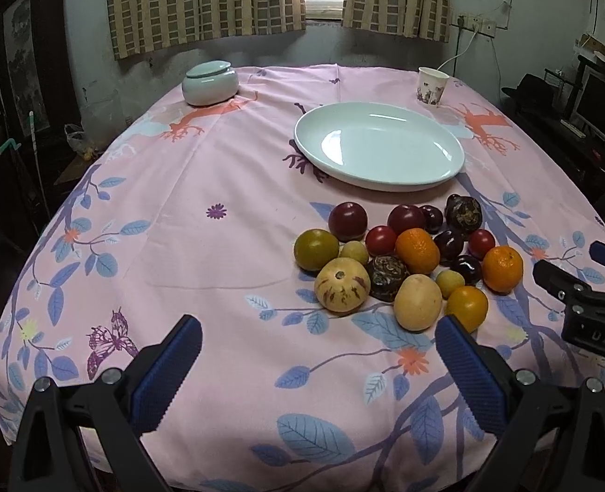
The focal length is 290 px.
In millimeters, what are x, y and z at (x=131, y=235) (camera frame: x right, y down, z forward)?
(-206, -11, 301)

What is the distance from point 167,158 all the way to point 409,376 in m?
0.445

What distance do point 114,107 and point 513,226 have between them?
1.328 m

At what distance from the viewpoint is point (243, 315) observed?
0.233 meters

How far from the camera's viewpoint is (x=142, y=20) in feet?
2.623

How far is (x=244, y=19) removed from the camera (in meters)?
0.820

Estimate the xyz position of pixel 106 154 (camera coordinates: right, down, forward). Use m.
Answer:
(-0.374, -0.167, 0.427)

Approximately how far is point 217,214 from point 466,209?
11.08 inches

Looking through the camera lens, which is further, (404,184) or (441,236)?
(404,184)

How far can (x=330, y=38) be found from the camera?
101.4cm

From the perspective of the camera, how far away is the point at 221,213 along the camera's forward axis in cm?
32.5

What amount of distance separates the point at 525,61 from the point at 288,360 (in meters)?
1.725

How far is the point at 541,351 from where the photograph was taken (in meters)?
0.171

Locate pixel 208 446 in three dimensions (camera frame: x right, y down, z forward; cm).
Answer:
(-6.6, 13.7, 15.3)

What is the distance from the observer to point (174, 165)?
398 mm

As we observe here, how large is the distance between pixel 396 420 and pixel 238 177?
333mm

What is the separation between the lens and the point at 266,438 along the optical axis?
0.158m

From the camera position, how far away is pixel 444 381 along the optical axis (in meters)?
0.177

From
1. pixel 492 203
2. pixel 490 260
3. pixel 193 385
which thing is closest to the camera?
pixel 193 385

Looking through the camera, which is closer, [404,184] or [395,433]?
[395,433]

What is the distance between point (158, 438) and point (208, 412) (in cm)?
4.7

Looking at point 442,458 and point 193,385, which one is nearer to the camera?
point 442,458

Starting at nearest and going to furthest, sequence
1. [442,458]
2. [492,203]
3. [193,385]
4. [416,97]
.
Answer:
[442,458] < [193,385] < [492,203] < [416,97]
